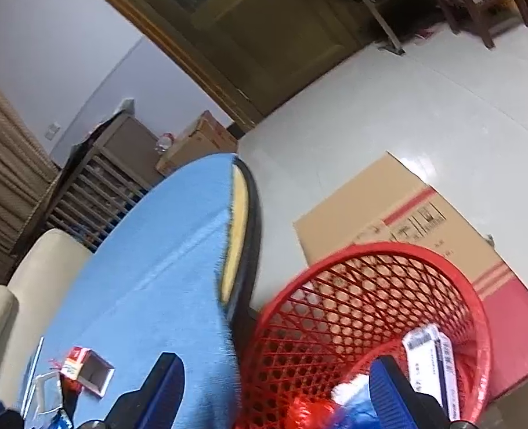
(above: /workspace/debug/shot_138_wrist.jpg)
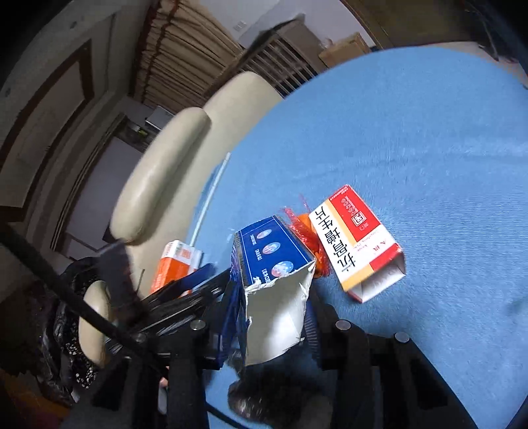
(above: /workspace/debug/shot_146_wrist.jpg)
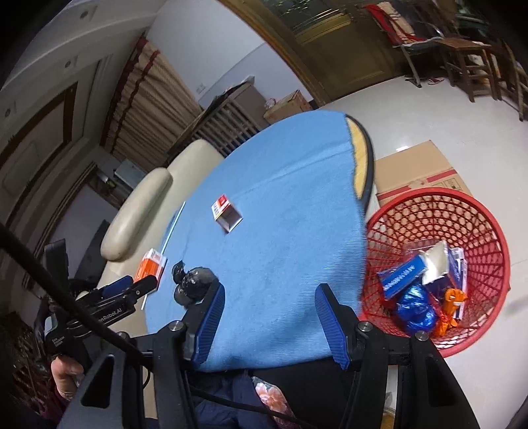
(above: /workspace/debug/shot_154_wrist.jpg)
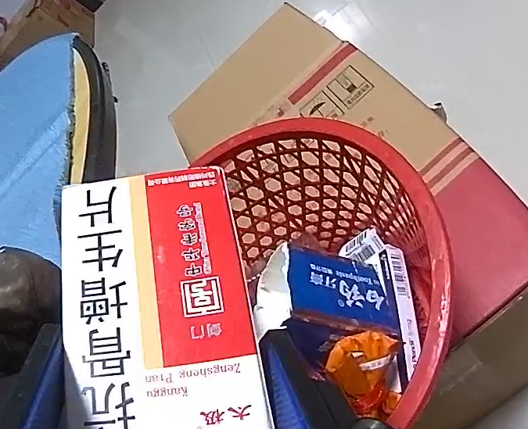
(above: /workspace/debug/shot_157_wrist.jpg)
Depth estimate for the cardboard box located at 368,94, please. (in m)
0.476 m
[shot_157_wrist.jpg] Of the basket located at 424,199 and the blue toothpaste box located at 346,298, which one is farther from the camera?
the blue toothpaste box
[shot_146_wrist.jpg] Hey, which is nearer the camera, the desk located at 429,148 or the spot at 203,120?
the desk located at 429,148
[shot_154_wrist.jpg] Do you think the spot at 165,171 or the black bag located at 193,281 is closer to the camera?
the black bag located at 193,281
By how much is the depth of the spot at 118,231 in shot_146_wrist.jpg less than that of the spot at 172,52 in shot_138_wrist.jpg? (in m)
1.984 m
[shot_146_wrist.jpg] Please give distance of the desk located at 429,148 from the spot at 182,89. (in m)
3.970 m
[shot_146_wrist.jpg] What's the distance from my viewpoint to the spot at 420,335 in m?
0.102 m
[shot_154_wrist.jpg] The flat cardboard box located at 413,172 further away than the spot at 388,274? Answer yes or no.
yes
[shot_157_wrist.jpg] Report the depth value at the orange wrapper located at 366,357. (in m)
0.280 m
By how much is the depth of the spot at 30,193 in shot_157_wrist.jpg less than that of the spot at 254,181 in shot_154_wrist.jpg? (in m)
0.116 m
